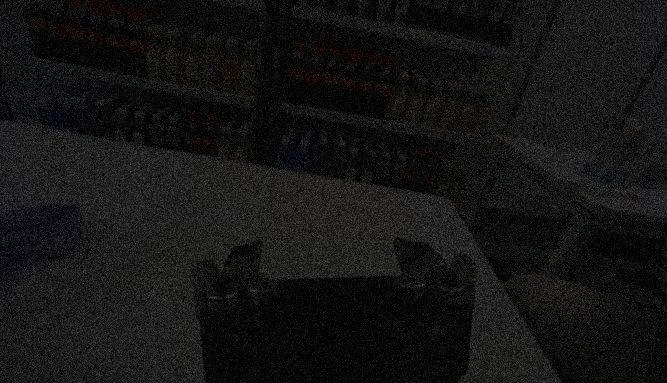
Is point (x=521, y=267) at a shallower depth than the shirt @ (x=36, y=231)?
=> No
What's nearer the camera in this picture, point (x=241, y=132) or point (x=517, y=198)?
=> Point (x=241, y=132)
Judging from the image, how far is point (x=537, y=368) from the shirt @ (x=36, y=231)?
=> Approx. 0.58 m
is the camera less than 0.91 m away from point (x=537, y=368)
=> Yes
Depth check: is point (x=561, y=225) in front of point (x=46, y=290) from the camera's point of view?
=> No
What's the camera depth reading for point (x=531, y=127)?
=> Approx. 2.08 m
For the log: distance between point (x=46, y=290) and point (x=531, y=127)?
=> Approx. 2.34 m
